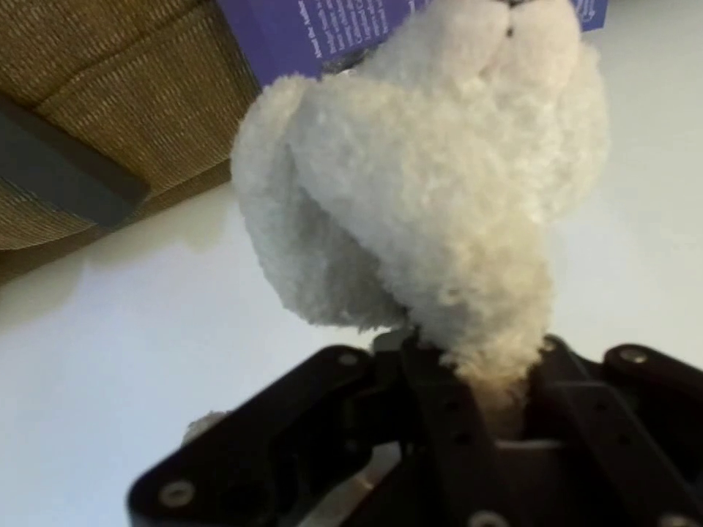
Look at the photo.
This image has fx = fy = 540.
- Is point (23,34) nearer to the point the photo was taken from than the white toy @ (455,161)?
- nope
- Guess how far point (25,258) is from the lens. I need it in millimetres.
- 484 millimetres
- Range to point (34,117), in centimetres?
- 30.7 centimetres
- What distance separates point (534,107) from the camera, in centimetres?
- 11.1 centimetres
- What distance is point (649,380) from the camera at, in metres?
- 0.113 metres
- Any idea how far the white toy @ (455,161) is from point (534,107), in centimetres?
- 2.2 centimetres
